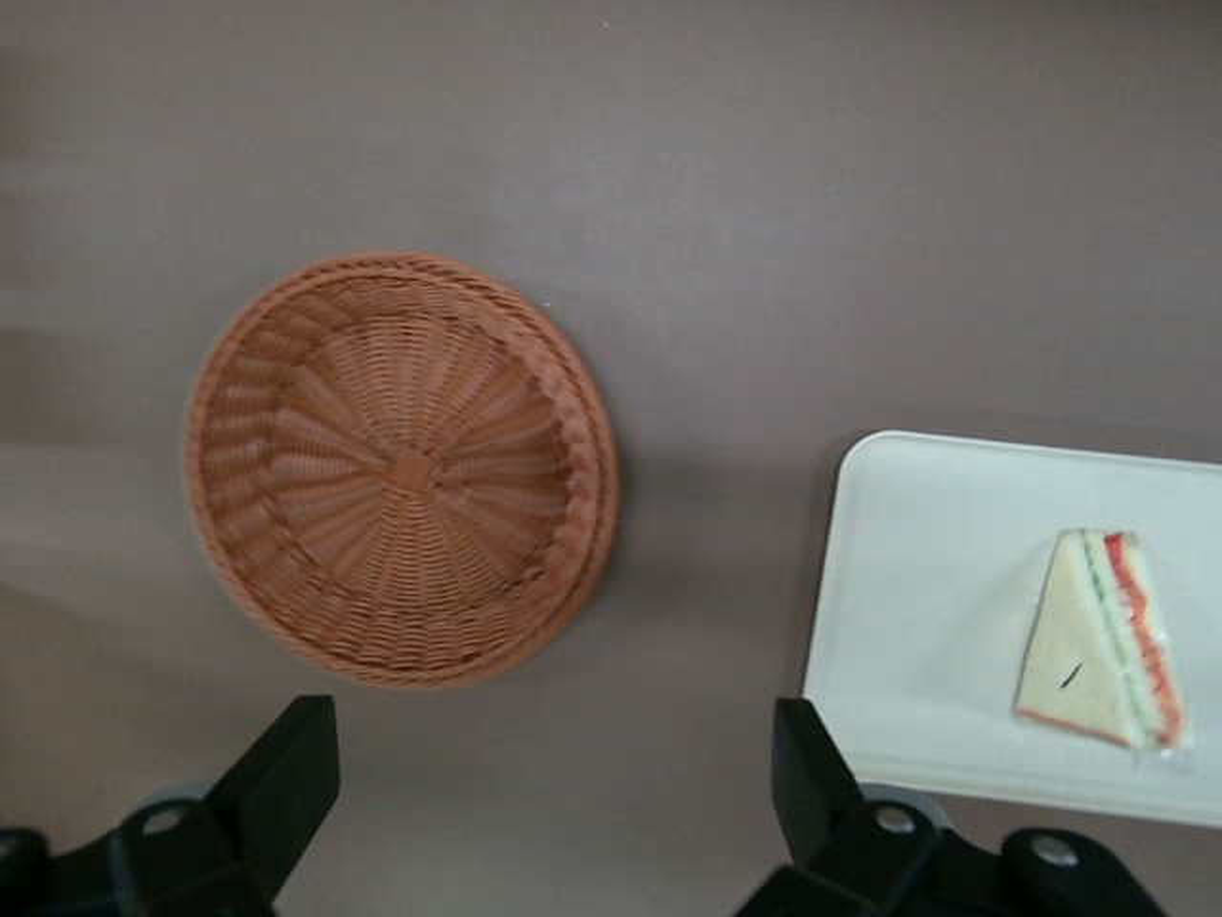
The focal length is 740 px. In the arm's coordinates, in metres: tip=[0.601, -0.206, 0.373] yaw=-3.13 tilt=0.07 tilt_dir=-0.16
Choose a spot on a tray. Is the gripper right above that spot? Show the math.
Tray: pixel (948, 524)
Where the gripper would land: (633, 462)
Offset right in the picture ≈ 0.221 m
Offset up in the picture ≈ -0.045 m
Picture right, in the arm's axes = (cos(yaw), sin(yaw)) = (cos(-3.13), sin(-3.13)) = (-1.000, -0.012)
Picture up, in the arm's axes = (-sin(yaw), cos(yaw)) = (0.012, -1.000)
Move = offset right · picture right + offset up · picture up = 0.221 · (-1.000, -0.012) + (-0.045) · (0.012, -1.000) = (-0.222, 0.042) m
Target = tip + move = (0.601, -0.206) + (-0.222, 0.042) = (0.379, -0.164) m
Length of the move = √((-0.222)² + 0.042²) = 0.226 m
Lined up (within 0.02 m)? 0.226 ≥ 0.02, so no
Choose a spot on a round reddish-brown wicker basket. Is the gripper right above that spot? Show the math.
Round reddish-brown wicker basket: pixel (405, 486)
Where the gripper would land: (633, 462)
Offset right in the picture ≈ -0.162 m
Offset up in the picture ≈ -0.015 m
Picture right, in the arm's axes = (cos(yaw), sin(yaw)) = (cos(-3.13), sin(-3.13)) = (-1.000, -0.012)
Picture up, in the arm's axes = (-sin(yaw), cos(yaw)) = (0.012, -1.000)
Move = offset right · picture right + offset up · picture up = -0.162 · (-1.000, -0.012) + (-0.015) · (0.012, -1.000) = (0.162, 0.017) m
Target = tip + move = (0.601, -0.206) + (0.162, 0.017) = (0.763, -0.189) m
Length of the move = √(0.162² + 0.017²) = 0.163 m
Lined up (within 0.02 m)? 0.163 ≥ 0.02, so no
